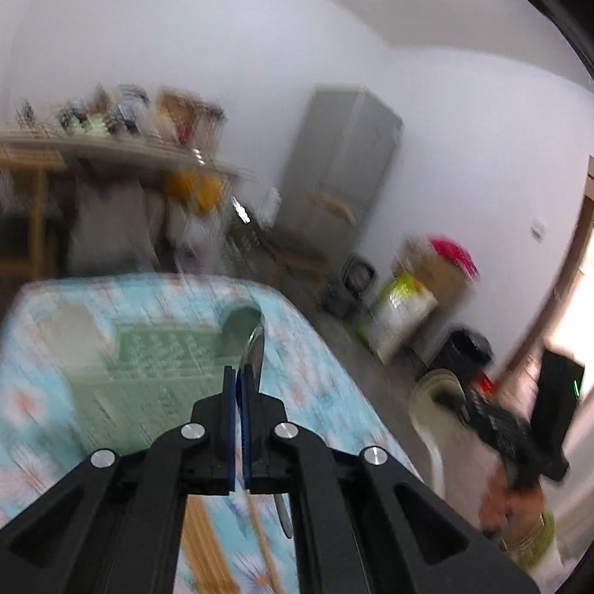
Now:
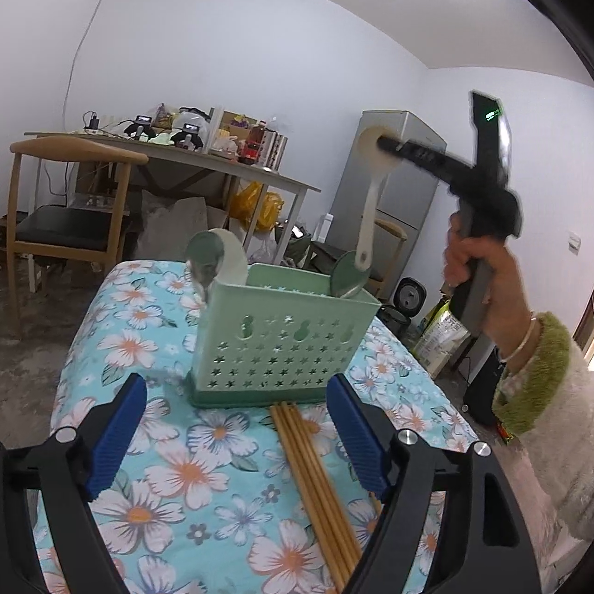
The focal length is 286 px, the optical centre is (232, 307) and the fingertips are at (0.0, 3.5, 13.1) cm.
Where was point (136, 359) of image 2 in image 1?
[29, 416]
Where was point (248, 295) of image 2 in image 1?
[93, 387]
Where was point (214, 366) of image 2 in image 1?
[87, 429]
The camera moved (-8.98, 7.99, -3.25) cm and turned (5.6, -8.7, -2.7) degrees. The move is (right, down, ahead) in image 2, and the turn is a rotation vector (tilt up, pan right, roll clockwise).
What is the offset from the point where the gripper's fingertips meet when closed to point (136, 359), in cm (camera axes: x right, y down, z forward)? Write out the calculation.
In image 1: (29, 416)
Lens distortion: too large to triangulate
Depth ~ 29.4 cm
Right of the camera ~ -10.5 cm
Down from the camera ~ 5.7 cm
Offset = (right, down, depth) - fingertips = (-10.5, 5.7, 29.4) - (0.0, 3.5, 13.1) = (-10.5, 2.2, 16.3) cm
Between the fingers? no
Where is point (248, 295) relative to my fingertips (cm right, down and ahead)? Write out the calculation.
In image 1: (93, 387)
Lens distortion: too large to triangulate
Depth ~ 23.1 cm
Right of the camera = (x - centre x) * depth / focal length = (248 - 232) * 23.1 / 286 = 1.3 cm
Down from the camera = (y - centre y) * depth / focal length = (295 - 307) * 23.1 / 286 = -1.0 cm
Offset = (right, down, depth) - fingertips = (1.3, -1.0, 23.1) - (0.0, 3.5, 13.1) = (1.3, -4.5, 10.0) cm
Between the fingers? no
